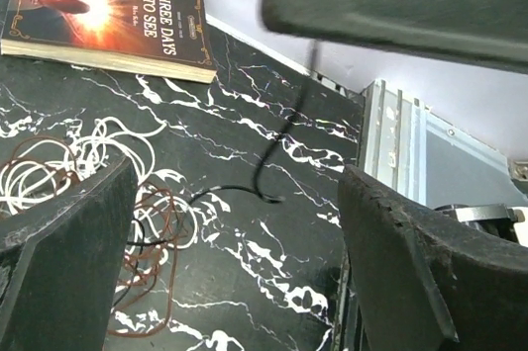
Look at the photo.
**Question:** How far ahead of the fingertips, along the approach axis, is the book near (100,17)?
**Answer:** 29.2 centimeters

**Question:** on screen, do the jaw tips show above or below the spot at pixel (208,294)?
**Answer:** above

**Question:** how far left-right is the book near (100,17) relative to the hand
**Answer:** 14.5 centimeters left

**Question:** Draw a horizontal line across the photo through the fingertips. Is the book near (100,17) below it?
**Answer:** no

